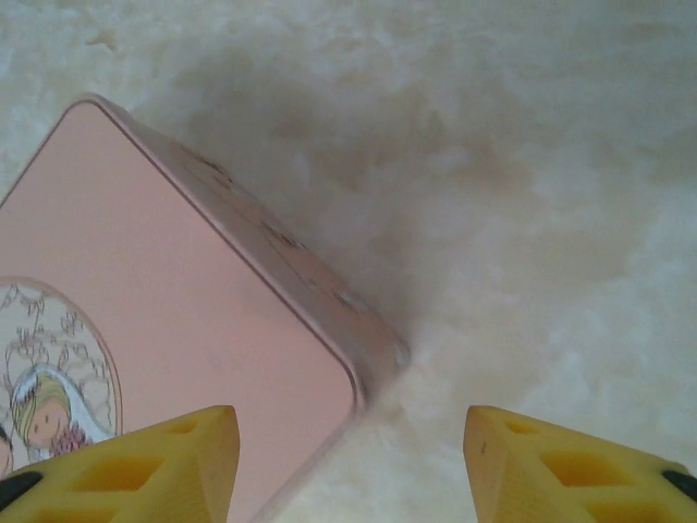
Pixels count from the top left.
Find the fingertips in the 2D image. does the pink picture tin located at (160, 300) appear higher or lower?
In the 2D image, the pink picture tin located at (160, 300) appears higher than the fingertips.
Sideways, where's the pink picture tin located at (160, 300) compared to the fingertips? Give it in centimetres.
7.0 centimeters left, approximately.
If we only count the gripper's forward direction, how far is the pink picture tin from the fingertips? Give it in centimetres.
6.9 centimeters along the approach axis.
